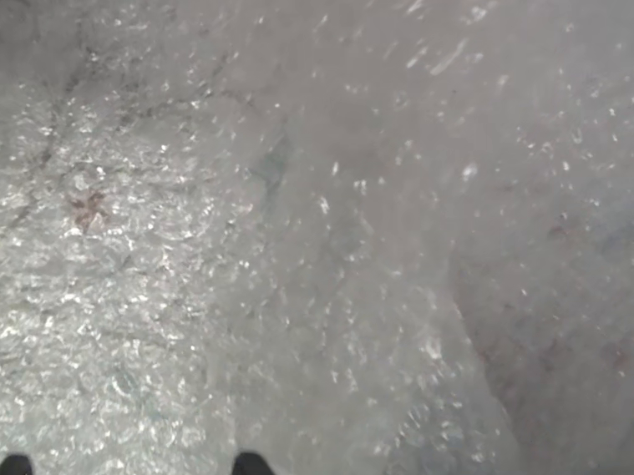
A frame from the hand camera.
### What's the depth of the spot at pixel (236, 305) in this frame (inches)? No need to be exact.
I'd say 7 in.

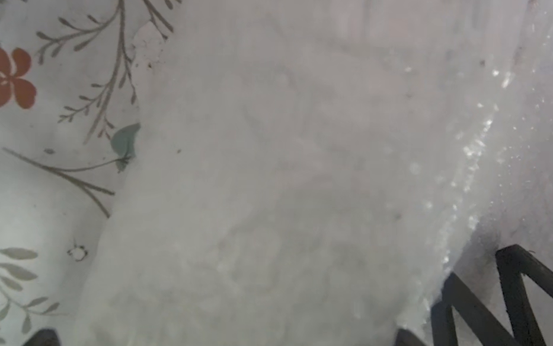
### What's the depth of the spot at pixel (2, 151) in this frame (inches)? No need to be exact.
I'd say 4 in.

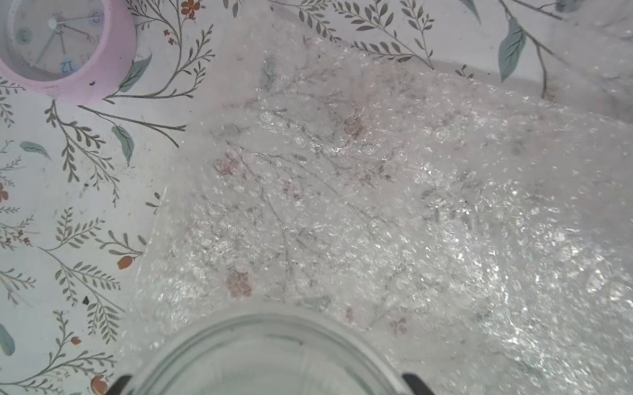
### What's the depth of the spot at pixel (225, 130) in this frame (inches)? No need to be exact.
I'd say 9 in.

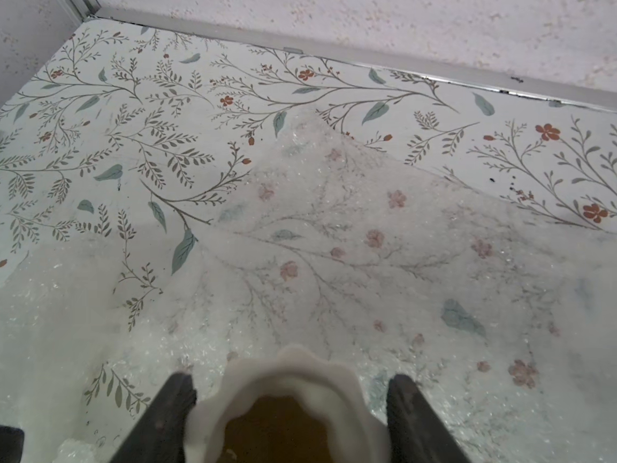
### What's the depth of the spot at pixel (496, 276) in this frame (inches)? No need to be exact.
I'd say 11 in.

